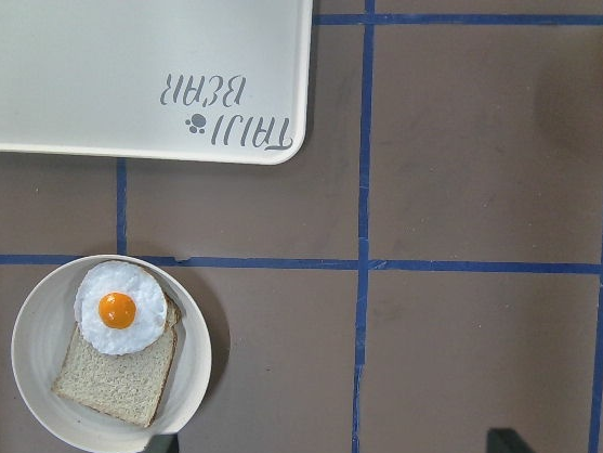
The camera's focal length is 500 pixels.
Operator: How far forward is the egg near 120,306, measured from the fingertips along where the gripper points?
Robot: 32.2 cm
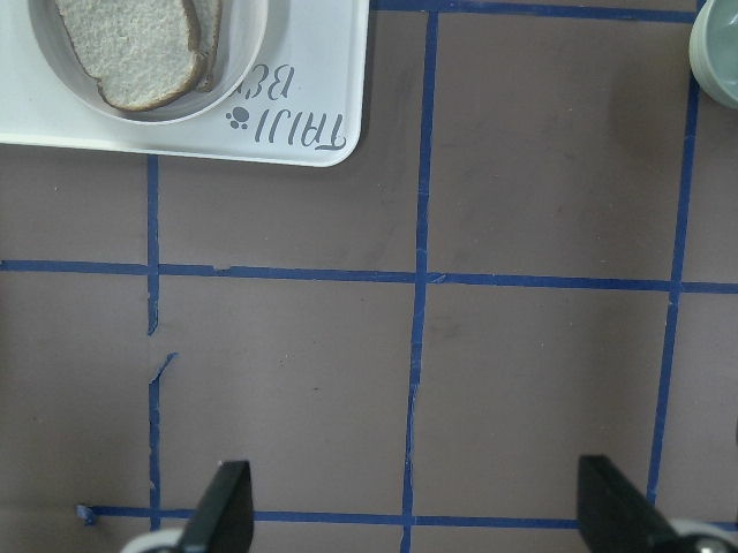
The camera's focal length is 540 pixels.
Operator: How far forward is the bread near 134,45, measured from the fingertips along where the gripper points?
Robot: 29.7 cm
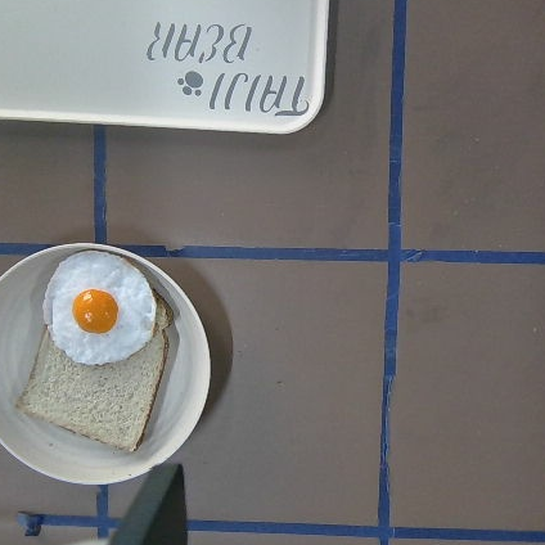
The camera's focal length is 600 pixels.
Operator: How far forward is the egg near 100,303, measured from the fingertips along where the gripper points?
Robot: 31.3 cm
